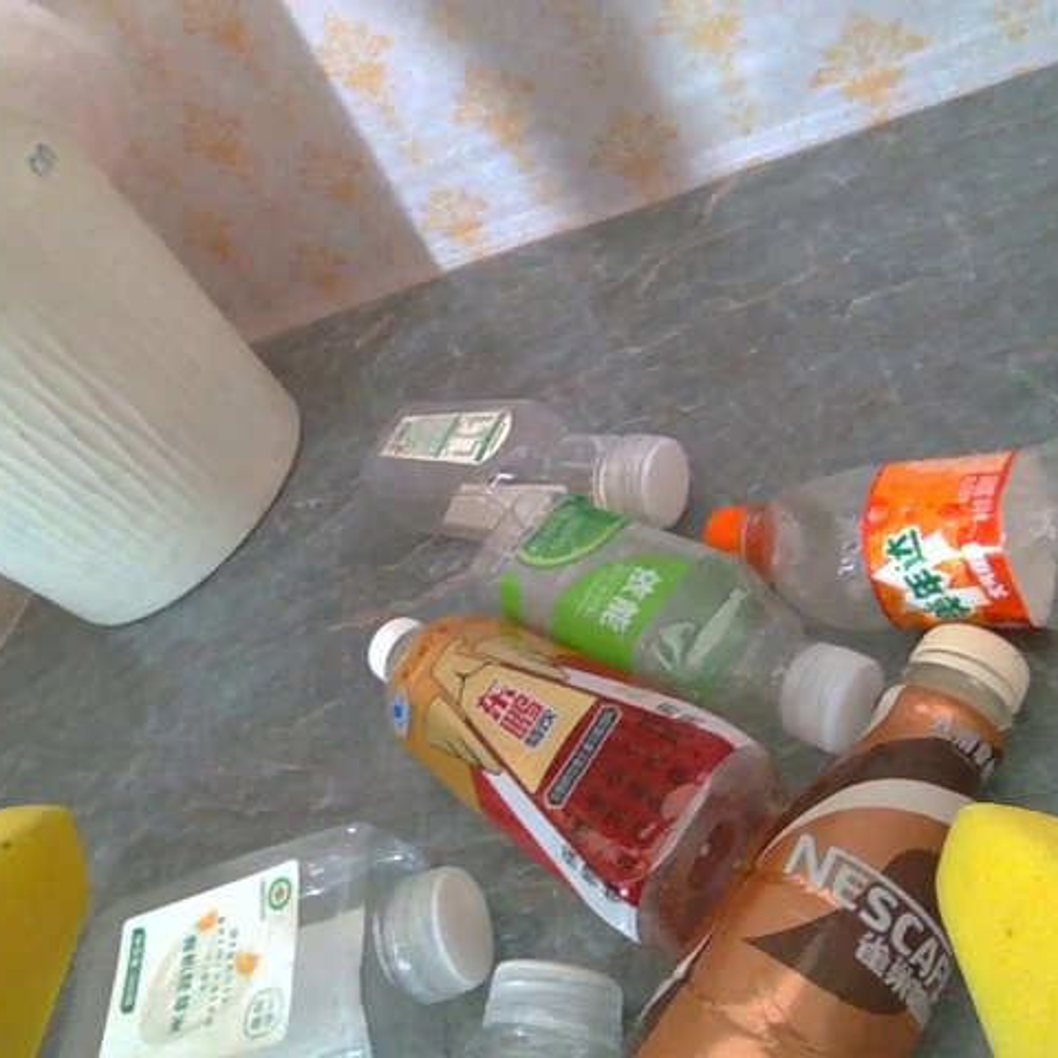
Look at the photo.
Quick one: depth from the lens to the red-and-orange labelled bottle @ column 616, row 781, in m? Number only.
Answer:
0.25
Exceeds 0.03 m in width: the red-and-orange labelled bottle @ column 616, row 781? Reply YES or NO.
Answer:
YES
